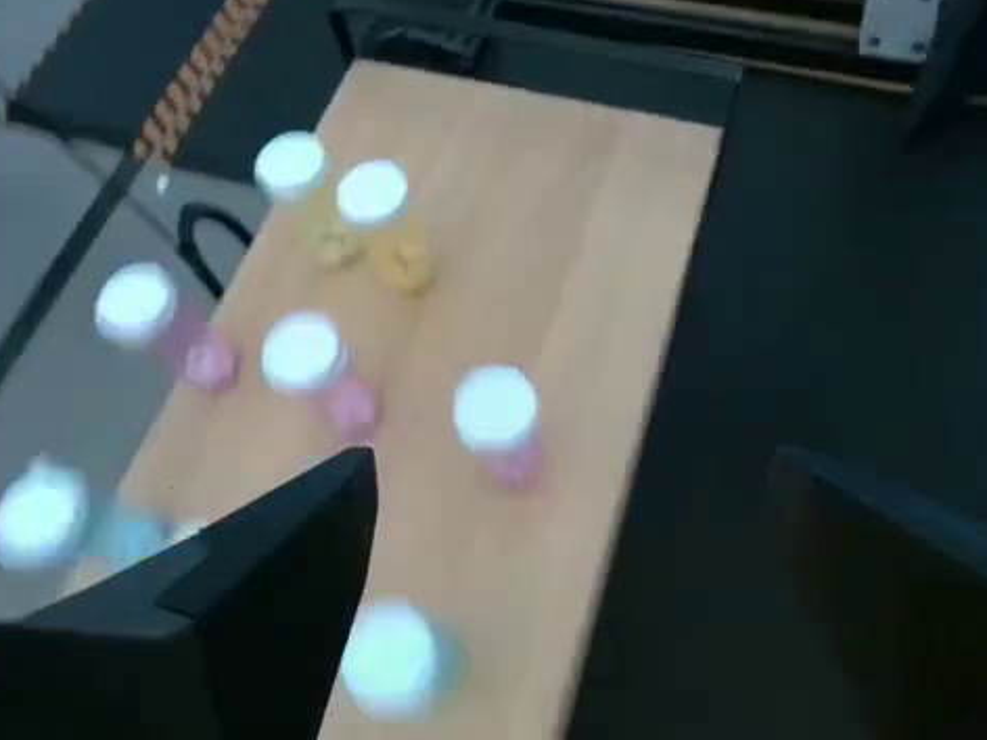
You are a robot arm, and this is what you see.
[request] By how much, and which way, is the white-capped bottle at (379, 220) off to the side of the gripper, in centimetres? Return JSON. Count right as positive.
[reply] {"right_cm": -5.9}
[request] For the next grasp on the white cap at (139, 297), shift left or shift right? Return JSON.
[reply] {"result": "left"}
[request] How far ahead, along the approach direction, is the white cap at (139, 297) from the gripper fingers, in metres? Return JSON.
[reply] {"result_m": 0.137}
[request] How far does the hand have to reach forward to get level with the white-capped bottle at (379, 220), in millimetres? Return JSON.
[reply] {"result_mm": 153}
